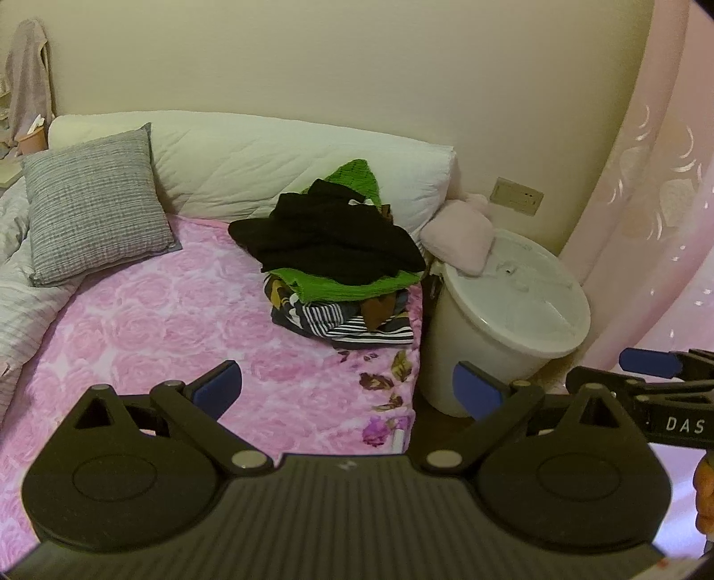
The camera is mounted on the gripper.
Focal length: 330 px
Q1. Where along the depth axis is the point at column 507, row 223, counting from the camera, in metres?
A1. ~0.923 metres

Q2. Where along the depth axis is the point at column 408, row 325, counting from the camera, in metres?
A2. ~0.624 metres

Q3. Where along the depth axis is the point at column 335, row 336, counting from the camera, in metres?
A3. ~0.591 metres

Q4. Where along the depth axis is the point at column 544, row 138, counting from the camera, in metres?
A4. ~0.732 metres

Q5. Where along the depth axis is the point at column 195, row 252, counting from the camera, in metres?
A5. ~0.766 metres

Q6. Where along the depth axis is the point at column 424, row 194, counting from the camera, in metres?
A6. ~0.762 metres

